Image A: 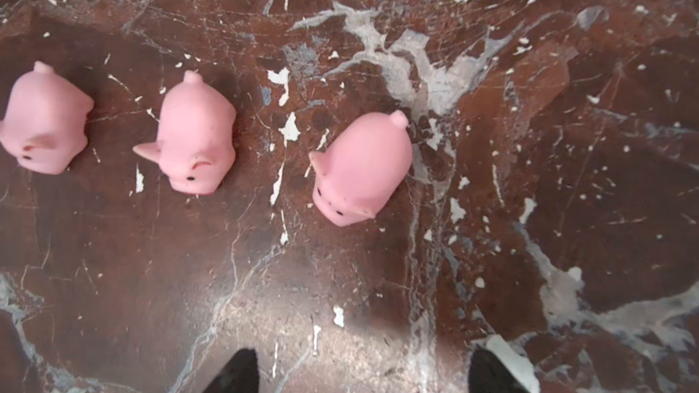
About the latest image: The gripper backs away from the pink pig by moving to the right.
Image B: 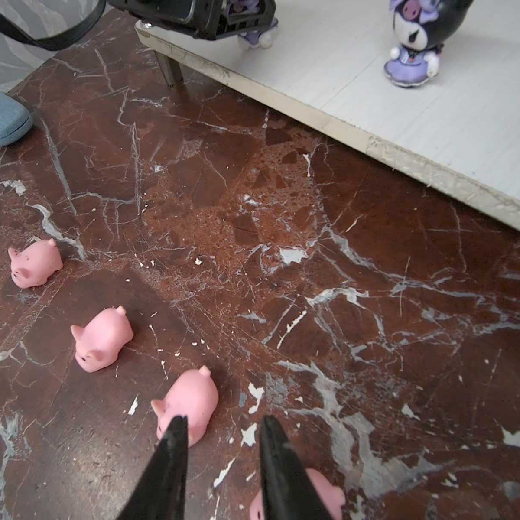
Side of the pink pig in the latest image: left.
